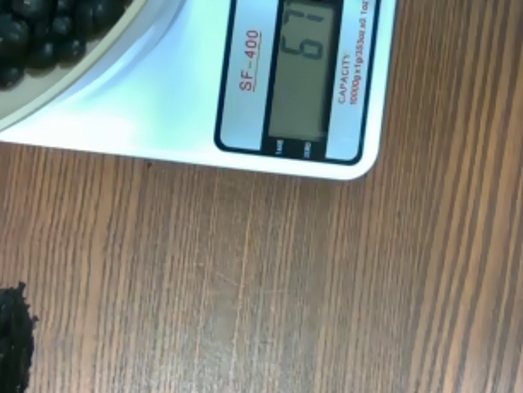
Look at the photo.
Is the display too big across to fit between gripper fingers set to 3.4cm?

nope

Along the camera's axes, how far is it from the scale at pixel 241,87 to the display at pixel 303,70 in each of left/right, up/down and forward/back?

2.2cm right, 0.7cm up and 0.4cm forward

